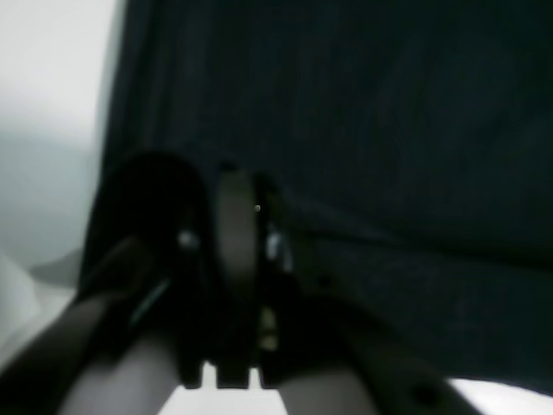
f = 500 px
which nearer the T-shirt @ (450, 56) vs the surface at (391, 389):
the surface at (391, 389)
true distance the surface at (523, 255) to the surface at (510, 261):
6 millimetres
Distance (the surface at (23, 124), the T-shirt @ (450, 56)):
173 millimetres
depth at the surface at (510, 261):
219 millimetres
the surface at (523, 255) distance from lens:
220 millimetres
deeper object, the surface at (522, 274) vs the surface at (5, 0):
the surface at (522, 274)
